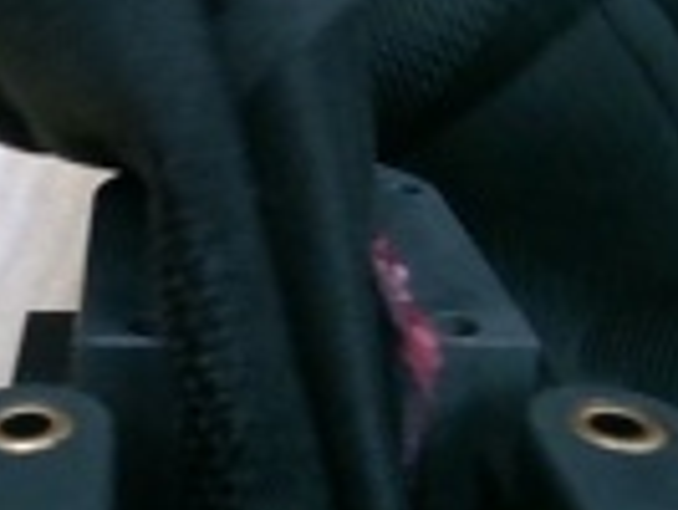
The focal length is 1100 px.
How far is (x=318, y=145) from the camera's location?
0.080 meters

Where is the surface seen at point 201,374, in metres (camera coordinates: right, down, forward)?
(-0.010, 0.008, 0.078)

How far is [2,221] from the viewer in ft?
0.923

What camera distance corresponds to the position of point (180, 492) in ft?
0.264

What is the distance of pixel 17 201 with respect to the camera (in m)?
0.285

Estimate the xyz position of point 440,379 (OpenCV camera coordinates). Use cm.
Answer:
(0.7, 0.9, 8.1)

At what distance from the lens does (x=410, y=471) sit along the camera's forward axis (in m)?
0.082

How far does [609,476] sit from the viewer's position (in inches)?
2.78

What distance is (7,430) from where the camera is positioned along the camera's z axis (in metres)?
0.071

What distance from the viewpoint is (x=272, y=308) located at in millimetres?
79

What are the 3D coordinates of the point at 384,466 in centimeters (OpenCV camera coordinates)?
(0.3, 1.5, 8.0)

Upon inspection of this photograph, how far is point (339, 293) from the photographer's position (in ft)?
0.263
